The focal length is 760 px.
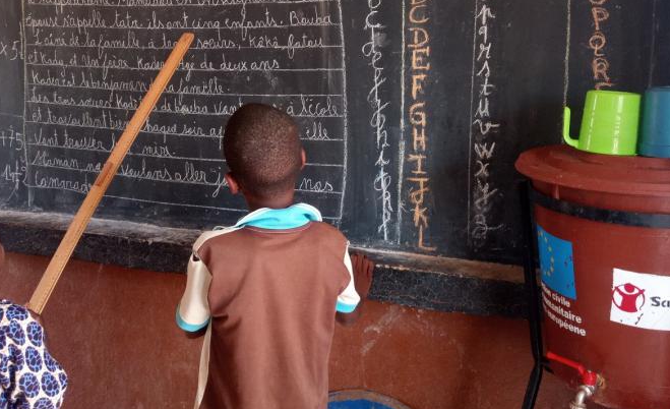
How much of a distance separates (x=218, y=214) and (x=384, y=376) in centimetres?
83

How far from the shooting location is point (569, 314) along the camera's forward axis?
1.85 metres

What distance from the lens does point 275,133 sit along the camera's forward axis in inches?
67.7

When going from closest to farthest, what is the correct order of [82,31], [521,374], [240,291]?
[240,291] < [521,374] < [82,31]

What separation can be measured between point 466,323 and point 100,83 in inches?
63.2

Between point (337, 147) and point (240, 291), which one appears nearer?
point (240, 291)

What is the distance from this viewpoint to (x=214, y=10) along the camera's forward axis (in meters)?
2.63

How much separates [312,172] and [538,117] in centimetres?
76

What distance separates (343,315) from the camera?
6.67ft

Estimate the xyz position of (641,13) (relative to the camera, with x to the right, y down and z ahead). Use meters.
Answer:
(0.81, -0.51, 2.05)

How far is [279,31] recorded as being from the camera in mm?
2526

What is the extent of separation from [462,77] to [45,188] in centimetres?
176

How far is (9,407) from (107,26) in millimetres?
1506

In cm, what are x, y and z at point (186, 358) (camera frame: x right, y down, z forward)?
(-58, 60, 295)

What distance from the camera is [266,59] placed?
257 cm

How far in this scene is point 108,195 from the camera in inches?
116

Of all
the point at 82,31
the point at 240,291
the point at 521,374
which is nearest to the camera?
the point at 240,291

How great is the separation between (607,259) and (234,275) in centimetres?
84

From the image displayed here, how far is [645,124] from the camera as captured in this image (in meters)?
1.78

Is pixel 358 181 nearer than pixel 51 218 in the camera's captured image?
Yes

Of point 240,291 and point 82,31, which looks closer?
point 240,291

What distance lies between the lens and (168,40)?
8.94 feet

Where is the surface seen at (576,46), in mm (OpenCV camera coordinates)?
(672, -439, 2137)
